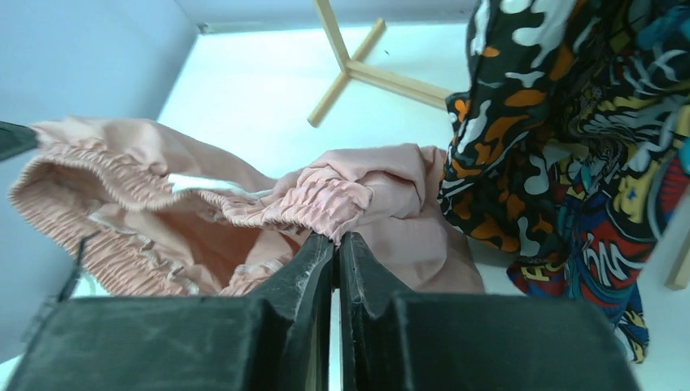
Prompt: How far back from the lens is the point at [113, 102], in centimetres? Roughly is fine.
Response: Around 78 cm.

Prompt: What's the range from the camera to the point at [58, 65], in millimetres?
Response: The point at [58, 65] sits about 669 mm away.

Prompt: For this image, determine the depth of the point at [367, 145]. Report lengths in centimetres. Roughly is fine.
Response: That's 64 cm.

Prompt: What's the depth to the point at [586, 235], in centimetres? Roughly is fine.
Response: 30 cm, roughly.

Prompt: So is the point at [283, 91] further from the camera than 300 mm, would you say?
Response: Yes.

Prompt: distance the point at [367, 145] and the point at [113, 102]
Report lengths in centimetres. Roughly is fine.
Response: That's roughly 59 cm.

